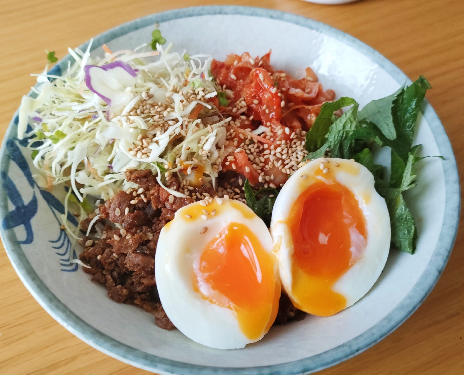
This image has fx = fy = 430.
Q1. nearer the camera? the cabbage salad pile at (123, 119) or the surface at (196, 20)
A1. The cabbage salad pile at (123, 119) is nearer.

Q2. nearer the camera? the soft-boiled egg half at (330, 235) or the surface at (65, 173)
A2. The soft-boiled egg half at (330, 235) is nearer.

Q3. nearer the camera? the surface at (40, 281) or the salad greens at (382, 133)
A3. The surface at (40, 281) is nearer.

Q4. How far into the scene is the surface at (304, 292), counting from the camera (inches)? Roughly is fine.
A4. The surface at (304, 292) sits about 6 inches away.

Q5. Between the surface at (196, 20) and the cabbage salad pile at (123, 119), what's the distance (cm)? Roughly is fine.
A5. It comes to 7 centimetres.

